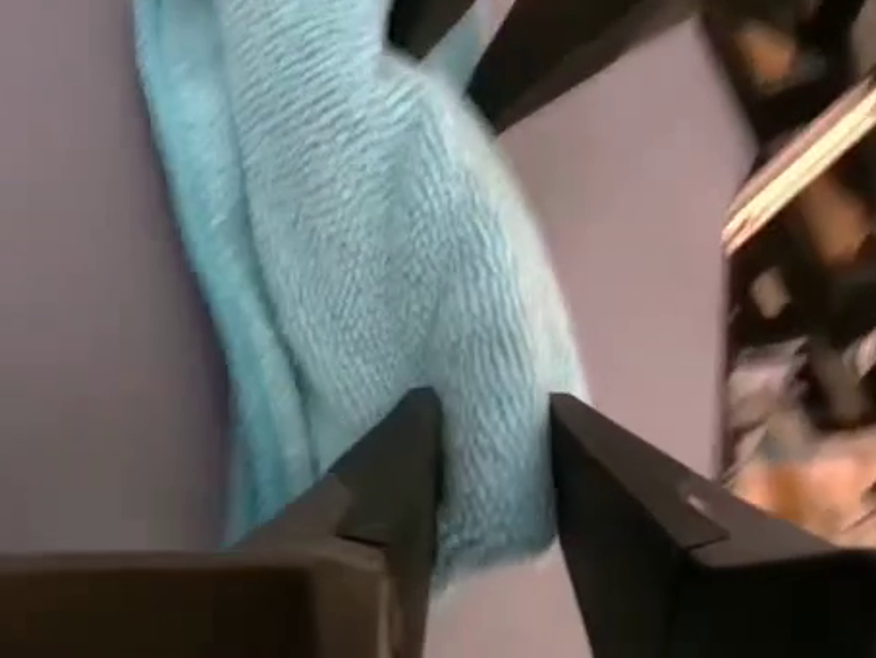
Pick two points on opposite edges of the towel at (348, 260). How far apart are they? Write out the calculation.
Actual size ≈ 5.5 cm
Edge pixels: (202, 289), (536, 225)
Size in the image = √((536 − 202)² + (289 − 225)²) = 340 px
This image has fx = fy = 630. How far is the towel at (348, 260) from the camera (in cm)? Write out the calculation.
Depth = focal length × actual size / size in the image = 630 × 5.5 / 340 = 10.2 cm
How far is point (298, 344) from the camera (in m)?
0.102
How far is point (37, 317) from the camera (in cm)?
7.6
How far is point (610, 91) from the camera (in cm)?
19.6
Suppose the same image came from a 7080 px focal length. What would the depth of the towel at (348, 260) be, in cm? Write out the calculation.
Depth = focal length × actual size / size in the image = 7080 × 5.5 / 340 = 114.5 cm
